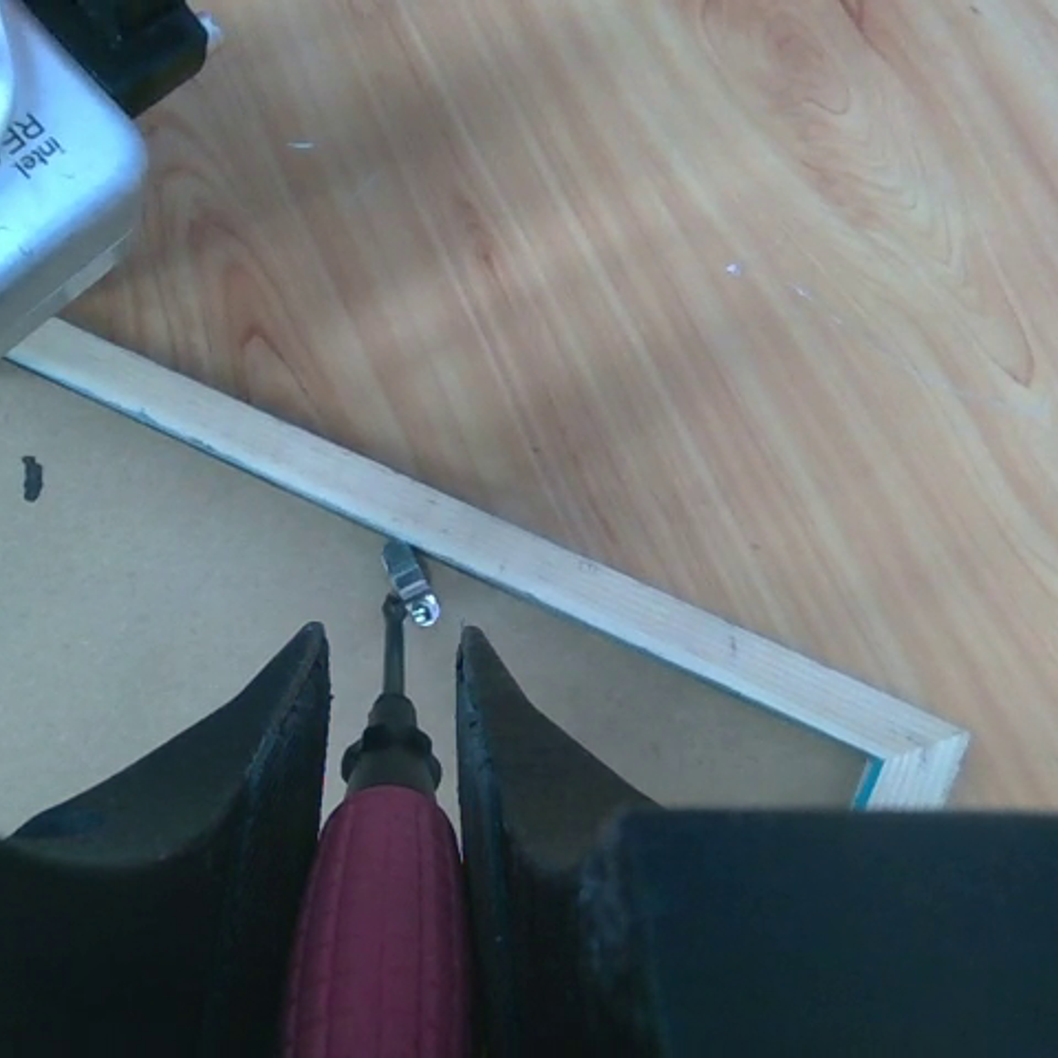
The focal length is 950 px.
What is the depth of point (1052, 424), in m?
0.24
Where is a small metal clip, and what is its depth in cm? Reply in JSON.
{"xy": [404, 567], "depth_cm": 24.0}
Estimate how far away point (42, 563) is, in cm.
25.1
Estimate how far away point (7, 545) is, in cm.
25.2
